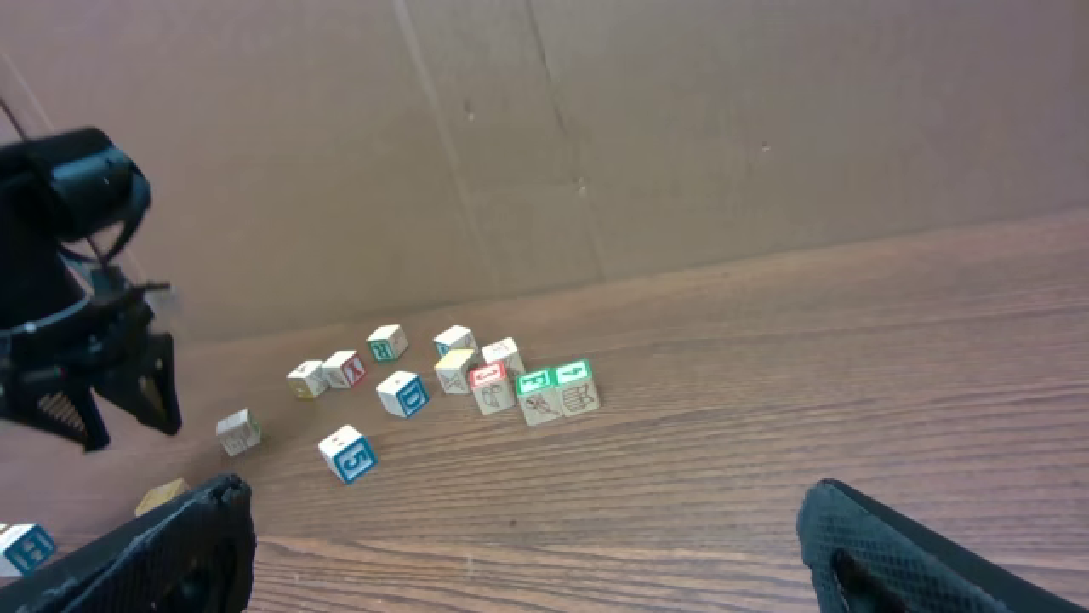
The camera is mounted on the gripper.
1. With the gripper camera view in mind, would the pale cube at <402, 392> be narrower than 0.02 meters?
no
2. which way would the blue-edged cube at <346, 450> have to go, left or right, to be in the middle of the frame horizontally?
right
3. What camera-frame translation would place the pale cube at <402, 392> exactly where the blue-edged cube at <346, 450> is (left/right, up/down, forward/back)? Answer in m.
left by 0.029 meters / down by 0.036 meters / back by 0.063 meters
